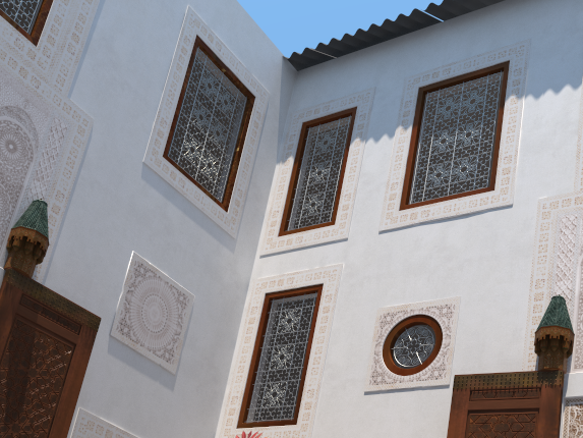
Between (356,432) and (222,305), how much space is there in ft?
4.60

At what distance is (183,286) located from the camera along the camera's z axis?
18.5 feet

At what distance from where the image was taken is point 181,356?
18.0 feet

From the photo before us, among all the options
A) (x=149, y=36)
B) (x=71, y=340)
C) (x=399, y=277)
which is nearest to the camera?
(x=71, y=340)

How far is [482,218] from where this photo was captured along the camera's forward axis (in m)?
5.28

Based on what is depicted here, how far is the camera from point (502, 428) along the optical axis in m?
4.33

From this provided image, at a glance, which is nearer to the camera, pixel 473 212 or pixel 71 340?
pixel 71 340

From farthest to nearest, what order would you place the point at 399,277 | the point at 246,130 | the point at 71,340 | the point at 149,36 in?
the point at 246,130 > the point at 149,36 > the point at 399,277 > the point at 71,340

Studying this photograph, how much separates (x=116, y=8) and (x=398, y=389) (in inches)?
110

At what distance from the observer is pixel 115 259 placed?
521cm

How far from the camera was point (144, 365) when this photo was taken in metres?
5.22

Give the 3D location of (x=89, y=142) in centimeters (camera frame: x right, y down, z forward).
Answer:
(-114, -42, 524)

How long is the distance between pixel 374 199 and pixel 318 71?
1.47 m

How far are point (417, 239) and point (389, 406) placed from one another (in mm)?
1099

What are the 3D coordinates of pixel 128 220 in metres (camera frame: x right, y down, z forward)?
(-0.95, 0.02, 5.36)

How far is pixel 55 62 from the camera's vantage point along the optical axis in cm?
516

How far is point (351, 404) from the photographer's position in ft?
16.7

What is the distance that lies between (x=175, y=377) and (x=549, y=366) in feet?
7.44

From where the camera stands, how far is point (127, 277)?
17.2 feet

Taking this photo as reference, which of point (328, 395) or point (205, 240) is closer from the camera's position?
point (328, 395)

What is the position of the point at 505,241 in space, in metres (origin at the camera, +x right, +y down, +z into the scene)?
(1.21, 0.13, 5.09)

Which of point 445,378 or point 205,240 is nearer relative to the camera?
point 445,378

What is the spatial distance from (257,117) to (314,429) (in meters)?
2.44
